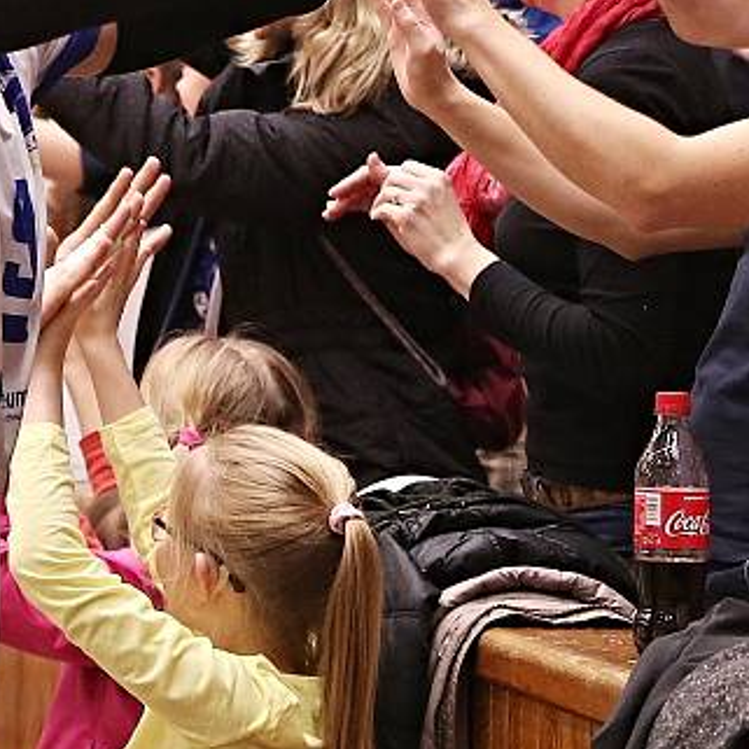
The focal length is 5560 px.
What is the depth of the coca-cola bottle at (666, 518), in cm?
591.8
